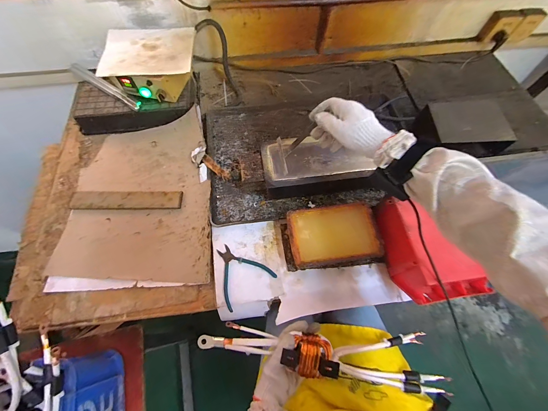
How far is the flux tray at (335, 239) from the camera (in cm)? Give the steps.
Edges: (289, 242), (376, 229)
Physical size across the line of sight ~ 21.0 cm
Size in pixels = sqrt((376 - 289)**2 + (242 - 229)**2) = 88 px
Focal length ~ 240 px
Distance from the camera = focal length * physical size / size in pixels = 240 * 21.0 / 88 = 57.3 cm
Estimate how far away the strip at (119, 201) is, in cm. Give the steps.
Edges: (70, 200), (182, 200)
Physical size across the line of sight ~ 30.4 cm
Size in pixels = 182 - 70 = 112 px
Distance from the camera = focal length * physical size / size in pixels = 240 * 30.4 / 112 = 65.1 cm
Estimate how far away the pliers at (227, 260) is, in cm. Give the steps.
Edges: (228, 311), (276, 273)
Physical size across the line of sight ~ 14.2 cm
Size in pixels = sqrt((276 - 228)**2 + (311 - 273)**2) = 61 px
Distance from the camera = focal length * physical size / size in pixels = 240 * 14.2 / 61 = 55.9 cm
